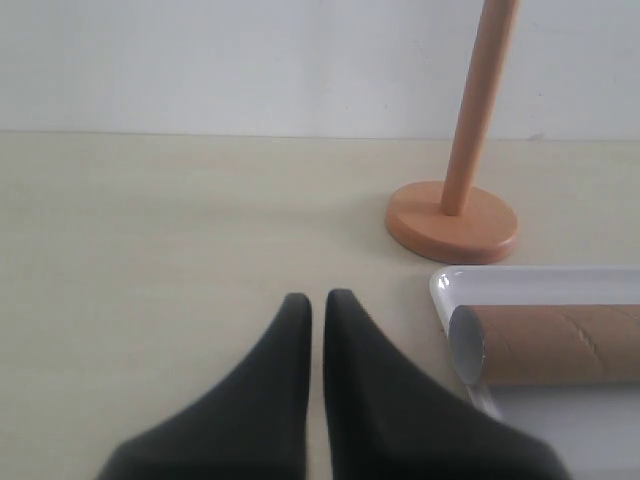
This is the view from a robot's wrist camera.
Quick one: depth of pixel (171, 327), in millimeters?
Approx. 368 millimeters
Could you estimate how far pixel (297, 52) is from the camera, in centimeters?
Approx. 61.9 centimeters
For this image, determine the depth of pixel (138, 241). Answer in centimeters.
Approx. 46.1 centimeters
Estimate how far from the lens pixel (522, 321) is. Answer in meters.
Approx. 0.309 meters
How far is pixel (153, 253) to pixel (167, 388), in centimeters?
Approx. 15.5 centimeters
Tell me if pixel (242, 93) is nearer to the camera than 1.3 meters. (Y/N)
Y
